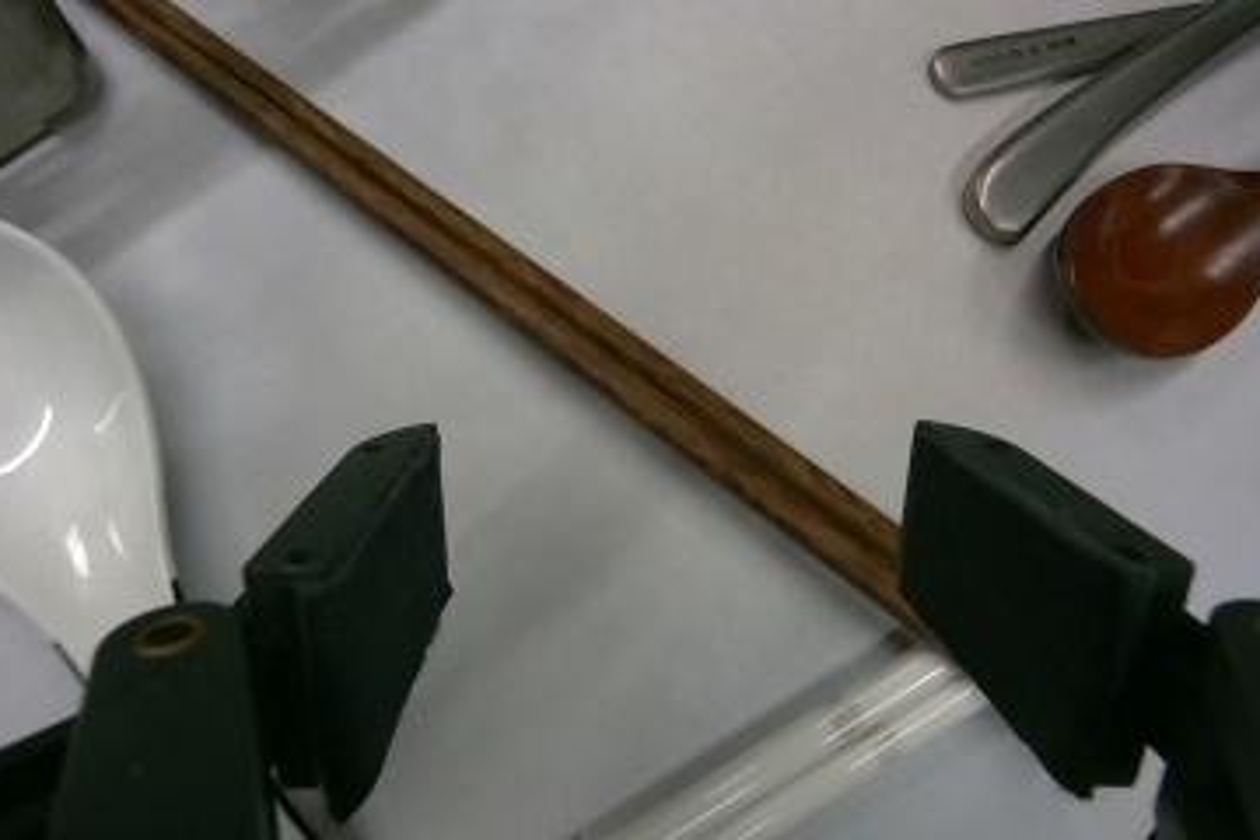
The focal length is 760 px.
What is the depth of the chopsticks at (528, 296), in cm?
15.2
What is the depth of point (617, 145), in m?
0.159
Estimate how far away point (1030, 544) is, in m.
0.068
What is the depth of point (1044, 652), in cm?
6.7
